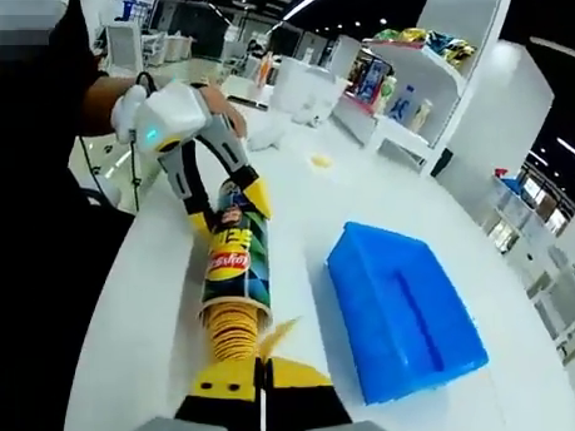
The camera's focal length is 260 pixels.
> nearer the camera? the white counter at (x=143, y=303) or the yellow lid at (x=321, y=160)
The white counter.
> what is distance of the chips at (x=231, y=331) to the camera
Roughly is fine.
Approx. 190 mm.
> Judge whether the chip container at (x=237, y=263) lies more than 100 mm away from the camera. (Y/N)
Y.
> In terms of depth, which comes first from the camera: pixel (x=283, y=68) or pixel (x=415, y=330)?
Pixel (x=415, y=330).
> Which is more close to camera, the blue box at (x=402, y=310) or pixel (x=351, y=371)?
Pixel (x=351, y=371).
